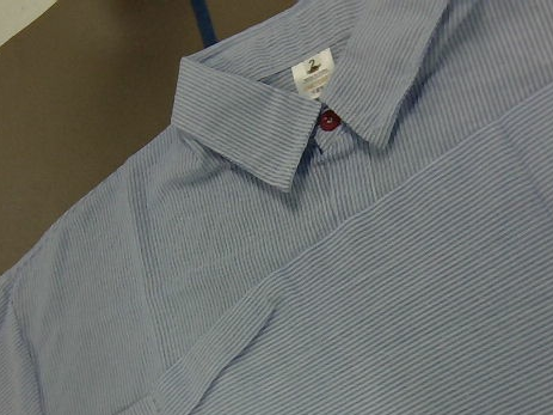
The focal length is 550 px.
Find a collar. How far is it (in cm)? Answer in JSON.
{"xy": [258, 124], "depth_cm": 33.0}
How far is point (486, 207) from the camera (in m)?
0.274
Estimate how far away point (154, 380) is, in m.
0.347
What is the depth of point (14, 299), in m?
0.401
